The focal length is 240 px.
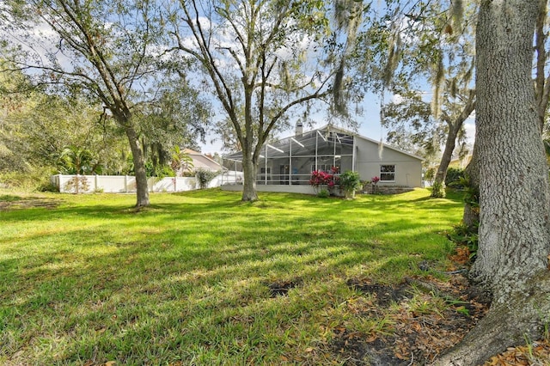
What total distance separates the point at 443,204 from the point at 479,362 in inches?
467

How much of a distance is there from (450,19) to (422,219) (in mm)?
5081

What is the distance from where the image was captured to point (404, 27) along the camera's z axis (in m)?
5.88

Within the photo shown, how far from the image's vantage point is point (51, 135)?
15391 millimetres

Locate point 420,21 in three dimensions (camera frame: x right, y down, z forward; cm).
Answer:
(315, -349, 527)

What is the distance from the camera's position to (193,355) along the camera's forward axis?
165cm

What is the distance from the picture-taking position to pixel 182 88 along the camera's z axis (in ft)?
28.9

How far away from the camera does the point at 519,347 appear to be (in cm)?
152

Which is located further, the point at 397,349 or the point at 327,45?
the point at 327,45

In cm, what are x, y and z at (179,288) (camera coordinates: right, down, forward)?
(-104, 114, 263)

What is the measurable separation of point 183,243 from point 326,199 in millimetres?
10048

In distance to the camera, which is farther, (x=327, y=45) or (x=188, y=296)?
(x=327, y=45)

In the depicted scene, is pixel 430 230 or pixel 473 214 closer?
pixel 473 214

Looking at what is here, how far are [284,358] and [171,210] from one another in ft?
26.8

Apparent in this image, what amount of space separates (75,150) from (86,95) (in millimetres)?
10553

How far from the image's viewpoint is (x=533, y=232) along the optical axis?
2.12 m

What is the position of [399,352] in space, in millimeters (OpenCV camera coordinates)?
(851, 1163, 1667)

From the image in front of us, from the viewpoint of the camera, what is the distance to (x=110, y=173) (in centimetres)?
1858

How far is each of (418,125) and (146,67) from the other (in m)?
16.1

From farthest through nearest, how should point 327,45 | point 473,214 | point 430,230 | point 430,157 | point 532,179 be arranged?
point 430,157, point 327,45, point 430,230, point 473,214, point 532,179

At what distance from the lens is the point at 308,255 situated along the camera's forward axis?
3.67m

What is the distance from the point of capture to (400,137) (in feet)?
58.6

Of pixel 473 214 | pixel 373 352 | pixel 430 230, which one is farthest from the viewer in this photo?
pixel 430 230
